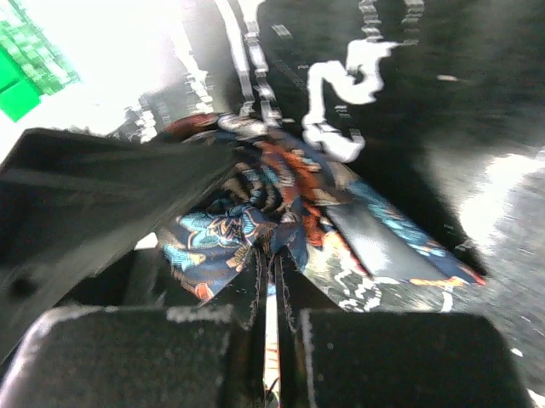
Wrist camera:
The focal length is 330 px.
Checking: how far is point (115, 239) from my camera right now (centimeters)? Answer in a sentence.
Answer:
Point (115, 239) has a depth from the camera of 11.0 centimeters.
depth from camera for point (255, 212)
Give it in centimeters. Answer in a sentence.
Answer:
From the viewpoint of this photo, point (255, 212) is 12.9 centimeters away.
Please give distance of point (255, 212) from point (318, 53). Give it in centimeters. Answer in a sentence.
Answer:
The Euclidean distance from point (255, 212) to point (318, 53) measures 6.0 centimeters.
